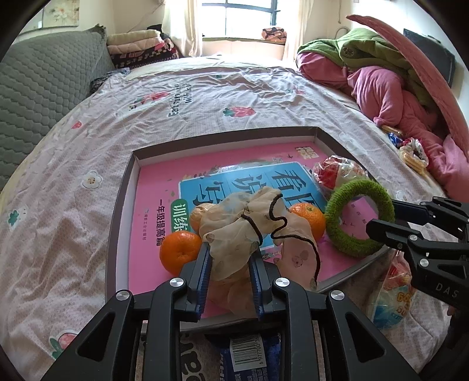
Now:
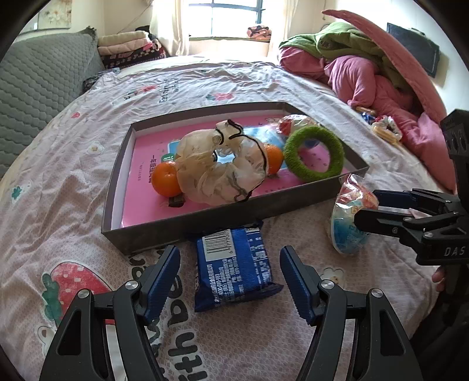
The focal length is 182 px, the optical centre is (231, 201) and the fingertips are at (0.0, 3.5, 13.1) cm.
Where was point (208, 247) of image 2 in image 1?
[236, 358]
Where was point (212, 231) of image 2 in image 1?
[240, 335]
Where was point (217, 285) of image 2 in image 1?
out of view
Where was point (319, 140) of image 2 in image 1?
[366, 195]
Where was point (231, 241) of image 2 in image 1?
[263, 353]
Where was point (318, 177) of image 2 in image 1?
[363, 252]
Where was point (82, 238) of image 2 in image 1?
[85, 303]
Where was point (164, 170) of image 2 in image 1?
[176, 249]
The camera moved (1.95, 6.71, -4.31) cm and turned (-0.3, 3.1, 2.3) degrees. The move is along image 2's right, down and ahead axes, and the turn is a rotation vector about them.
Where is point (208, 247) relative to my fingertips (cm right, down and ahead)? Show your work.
Same point in image 1: (236, 358)
Lens distortion: too large to triangulate
Depth ≈ 12.7 cm
Right of the camera = (x − centre x) × depth / focal length = (208 − 231) × 12.7 / 182 = -1.6 cm
Down from the camera = (y − centre y) × depth / focal length = (247 − 201) × 12.7 / 182 = 3.2 cm
From the fingertips = (right, down, depth) − fingertips = (-1.6, 3.2, 12.7) − (0.0, 3.5, 13.1) = (-1.6, -0.3, -0.4) cm
Between the fingers? yes
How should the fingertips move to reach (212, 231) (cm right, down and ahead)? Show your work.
Same point in image 1: (240, 335)
Lens distortion: too large to triangulate
Depth ≈ 14.1 cm
Right of the camera = (x − centre x) × depth / focal length = (212 − 231) × 14.1 / 182 = -1.5 cm
Down from the camera = (y − centre y) × depth / focal length = (231 − 201) × 14.1 / 182 = 2.3 cm
From the fingertips = (right, down, depth) − fingertips = (-1.5, 2.3, 14.1) − (0.0, 3.5, 13.1) = (-1.5, -1.2, 1.0) cm
Between the fingers? maybe
